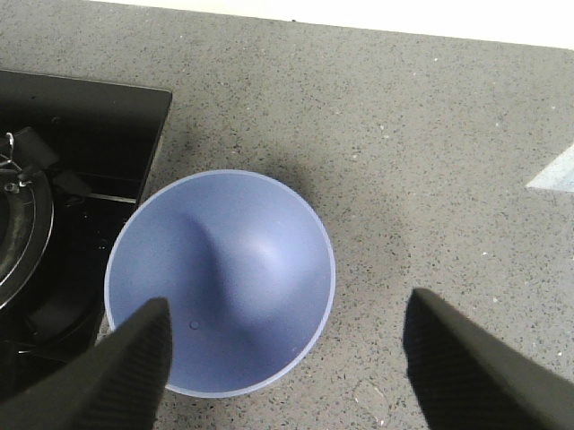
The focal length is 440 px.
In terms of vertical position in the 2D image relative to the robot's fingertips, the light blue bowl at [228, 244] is further up.
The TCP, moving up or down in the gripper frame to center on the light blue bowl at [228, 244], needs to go 8 centimetres down.
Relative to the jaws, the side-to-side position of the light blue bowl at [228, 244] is 5 centimetres left.
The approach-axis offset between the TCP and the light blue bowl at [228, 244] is 22 centimetres.
